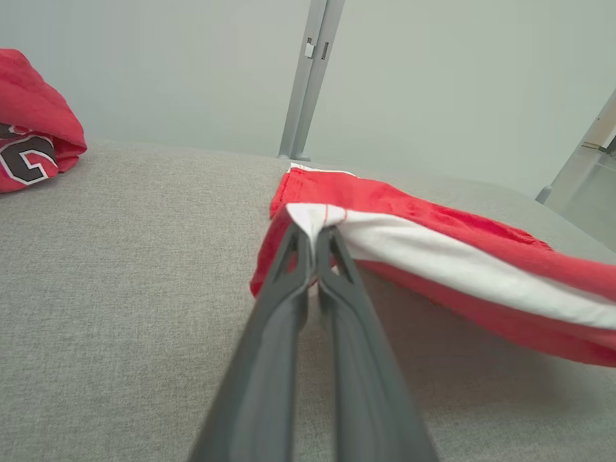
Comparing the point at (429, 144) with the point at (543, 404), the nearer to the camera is the point at (543, 404).
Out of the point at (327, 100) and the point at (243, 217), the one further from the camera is the point at (327, 100).
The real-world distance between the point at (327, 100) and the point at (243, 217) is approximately 518 mm.
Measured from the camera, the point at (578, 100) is 930 mm away.
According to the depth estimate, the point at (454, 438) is 205 mm from the camera.
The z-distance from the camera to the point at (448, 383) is 230 mm.
